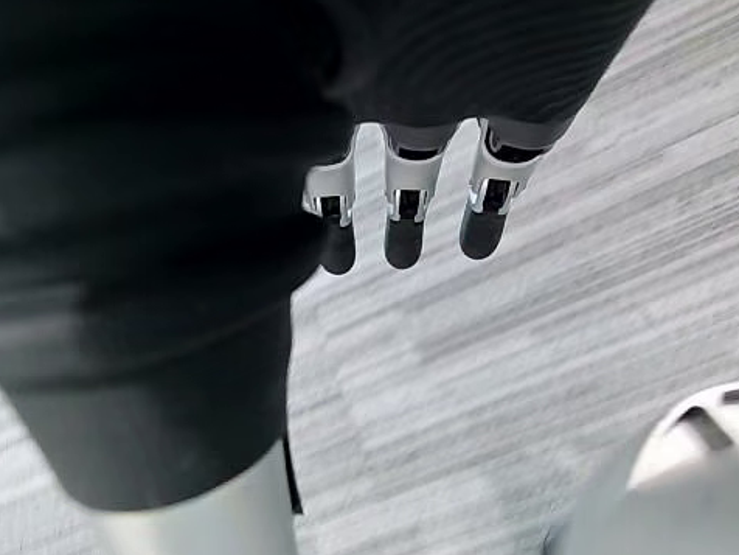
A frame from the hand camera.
From where the camera sits, does the surface at (x=468, y=227) lie nearer than the surface at (x=606, y=330)? Return JSON.
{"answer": true}
From where the camera sits, does the surface at (x=227, y=538) lie nearer than the surface at (x=567, y=324)? Return JSON.
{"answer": true}
From where the camera sits, does the surface at (x=364, y=20) lie nearer than the surface at (x=624, y=255)? Return JSON.
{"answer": true}
Given 39 inches, is the surface at (x=690, y=313) nearer the camera than that? Return JSON.
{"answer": true}
